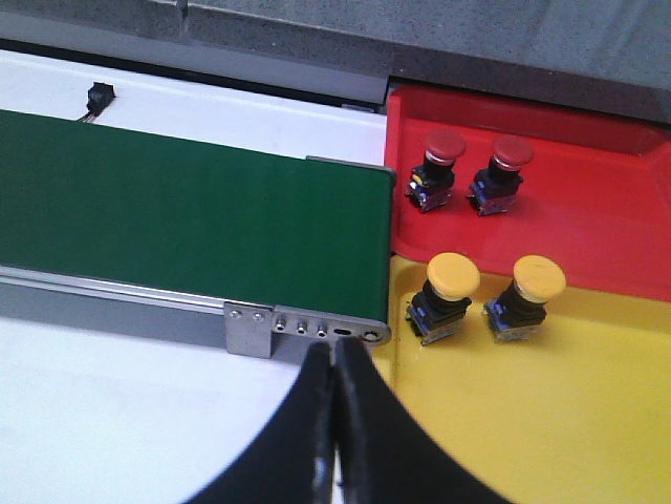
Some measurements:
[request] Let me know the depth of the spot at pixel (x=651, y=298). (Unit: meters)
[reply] 0.426 m
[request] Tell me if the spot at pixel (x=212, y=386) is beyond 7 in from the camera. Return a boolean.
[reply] True
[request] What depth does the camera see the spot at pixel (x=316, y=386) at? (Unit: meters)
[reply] 0.090 m
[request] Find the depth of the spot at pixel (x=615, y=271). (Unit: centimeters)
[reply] 47.9 cm
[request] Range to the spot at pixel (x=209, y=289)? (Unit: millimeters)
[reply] 345 mm
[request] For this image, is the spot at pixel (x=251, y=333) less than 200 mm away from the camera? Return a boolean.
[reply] False
